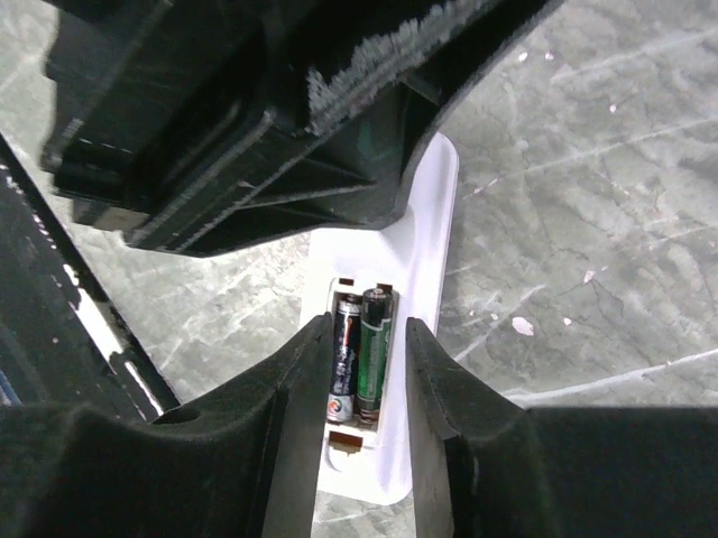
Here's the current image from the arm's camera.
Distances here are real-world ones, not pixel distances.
### How far does the spot at (20, 324) sit from the spot at (399, 391)?
approx. 18.3cm

### How far does the spot at (183, 211) sit from the spot at (544, 370)?
approx. 13.5cm

### How far does the spot at (654, 223) sit from the spot at (436, 111)?
approx. 11.3cm

### Does the spot at (20, 324) lie farther from the camera than the spot at (183, 211)?
yes

### Need to know if the spot at (591, 298) is further from the camera than the spot at (436, 111).
yes

### How far does the spot at (544, 370) lie from the point of view of this shot?
approx. 17.0cm

### how far away is the spot at (399, 391) from the camera in this shot
approx. 16.6cm

### How far off is the spot at (654, 223) from whoever took this picture?
approx. 16.0cm

